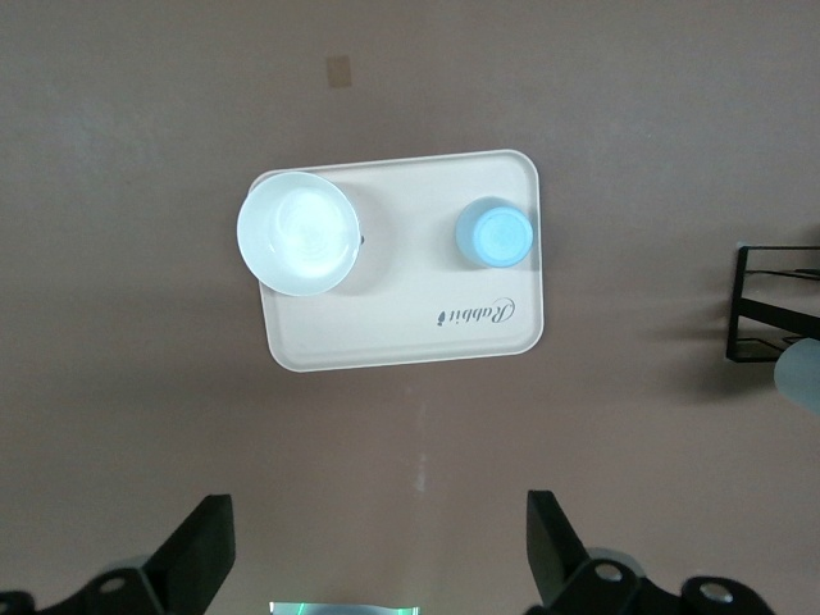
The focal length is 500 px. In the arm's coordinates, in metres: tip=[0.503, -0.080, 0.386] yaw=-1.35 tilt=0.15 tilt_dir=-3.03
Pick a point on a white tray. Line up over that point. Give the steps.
White tray: pixel (414, 304)
Where the gripper would land: (409, 286)
Error right in the picture ≈ 0.005 m
Error up in the picture ≈ -0.021 m
Picture right, in the arm's axes = (cos(yaw), sin(yaw)) = (cos(-1.35), sin(-1.35)) = (0.219, -0.976)
Picture up, in the arm's axes = (-sin(yaw), cos(yaw)) = (0.976, 0.219)
Move = error right · picture right + error up · picture up = 0.005 · (0.219, -0.976) + (-0.021) · (0.976, 0.219) = (-0.019, -0.009) m
Target = tip + move = (0.503, -0.080) + (-0.019, -0.009) = (0.484, -0.089) m
Distance to move = √((-0.019)² + (-0.009)²) = 0.021 m
Lined up before moving (within 0.02 m)? 0.021 ≥ 0.02, so no
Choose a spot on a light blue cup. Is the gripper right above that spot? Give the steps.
Light blue cup: pixel (493, 233)
Where the gripper would land: (409, 286)
Error right in the picture ≈ 0.079 m
Error up in the picture ≈ 0.062 m
Picture right, in the arm's axes = (cos(yaw), sin(yaw)) = (cos(-1.35), sin(-1.35)) = (0.219, -0.976)
Picture up, in the arm's axes = (-sin(yaw), cos(yaw)) = (0.976, 0.219)
Move = error right · picture right + error up · picture up = 0.079 · (0.219, -0.976) + 0.062 · (0.976, 0.219) = (0.078, -0.064) m
Target = tip + move = (0.503, -0.080) + (0.078, -0.064) = (0.581, -0.144) m
Distance to move = √(0.078² + (-0.064)²) = 0.101 m
Lined up (within 0.02 m)? 0.101 ≥ 0.02, so no
